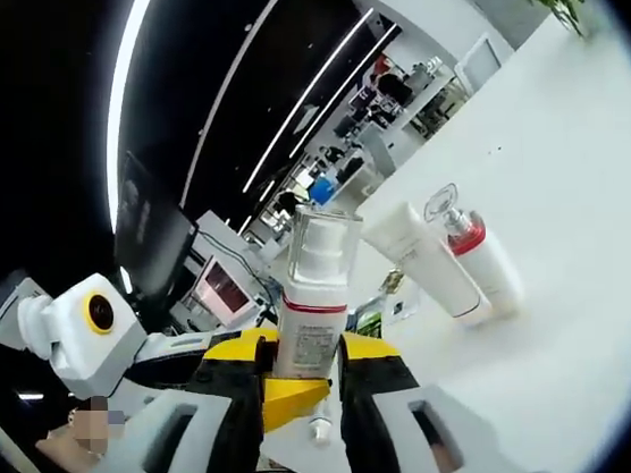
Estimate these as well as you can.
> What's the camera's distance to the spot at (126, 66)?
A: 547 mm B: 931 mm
B: 931 mm
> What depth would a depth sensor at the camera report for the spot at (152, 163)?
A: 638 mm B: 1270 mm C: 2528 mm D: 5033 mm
C: 2528 mm
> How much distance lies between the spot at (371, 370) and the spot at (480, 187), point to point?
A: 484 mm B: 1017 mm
A: 484 mm
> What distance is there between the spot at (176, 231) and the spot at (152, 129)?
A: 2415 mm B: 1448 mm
A: 2415 mm
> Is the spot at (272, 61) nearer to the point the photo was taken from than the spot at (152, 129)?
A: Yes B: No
B: No
